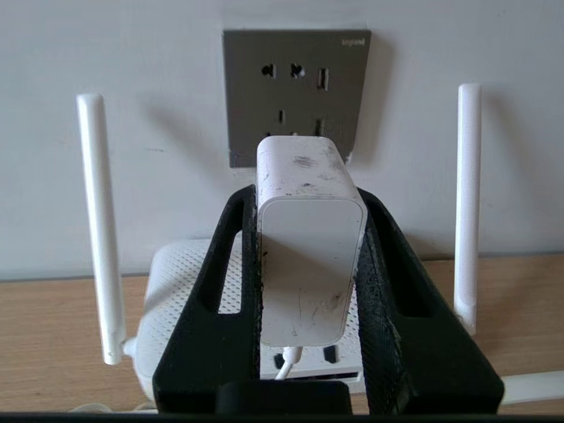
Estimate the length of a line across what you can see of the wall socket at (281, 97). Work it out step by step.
True span ≈ 8.7 cm
Edges: (226, 99), (362, 96)
Span in pixels = √((362 − 226)² + (99 − 96)²) = 136 px
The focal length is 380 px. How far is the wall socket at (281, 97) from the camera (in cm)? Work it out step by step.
Depth = focal length × true span ÷ span in pixels = 380 × 8.7 ÷ 136 = 24.3 cm
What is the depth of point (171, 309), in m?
0.255
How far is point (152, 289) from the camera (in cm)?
27.1
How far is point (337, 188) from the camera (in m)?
0.104
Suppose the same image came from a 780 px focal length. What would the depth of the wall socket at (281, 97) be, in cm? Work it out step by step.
Depth = focal length × true span ÷ span in pixels = 780 × 8.7 ÷ 136 = 49.9 cm
